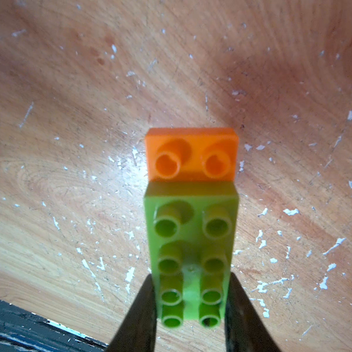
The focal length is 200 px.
depth of the long lime green brick at (191, 243) ... 76 mm
depth of pixel (30, 22) ... 111 mm
depth of pixel (154, 176) ... 75 mm
depth of pixel (72, 114) ... 132 mm
depth of pixel (206, 29) ... 102 mm
depth of pixel (324, 52) ... 99 mm
greater camera distance (pixel (307, 109), pixel (62, 278)) ... pixel (62, 278)
pixel (307, 109) → the long lime green brick at (191, 243) length ... 103 mm
